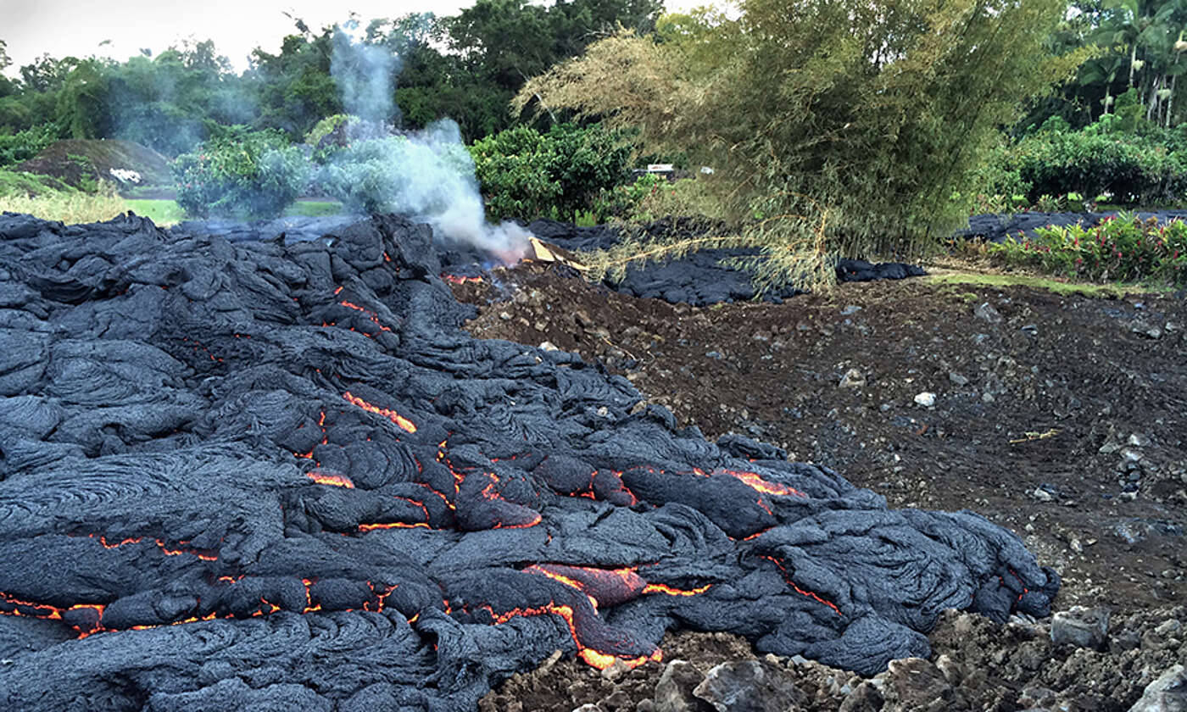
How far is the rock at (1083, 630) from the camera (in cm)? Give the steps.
Edges: (1050, 628), (1108, 628)
Physical span ≈ 17.6 cm
Apparent span = 1108 − 1050 = 58 px
Focal length ≈ 850 px
Depth = focal length × physical span / apparent span = 850 × 17.6 / 58 = 257.9 cm
